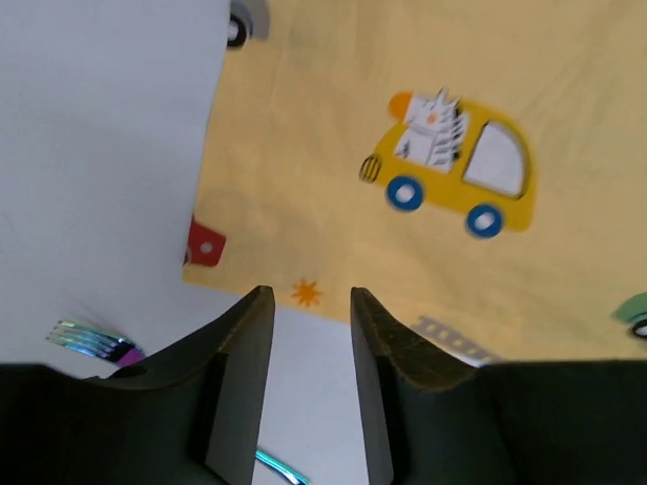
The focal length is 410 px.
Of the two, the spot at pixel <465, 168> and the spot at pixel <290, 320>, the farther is the spot at pixel <290, 320>.
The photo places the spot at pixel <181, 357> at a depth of 82 millimeters.
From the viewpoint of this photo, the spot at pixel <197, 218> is 246 millimeters away.
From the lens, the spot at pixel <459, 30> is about 201 millimeters away.
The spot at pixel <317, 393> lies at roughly 279 millimeters from the camera.
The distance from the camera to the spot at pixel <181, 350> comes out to 87 millimeters.
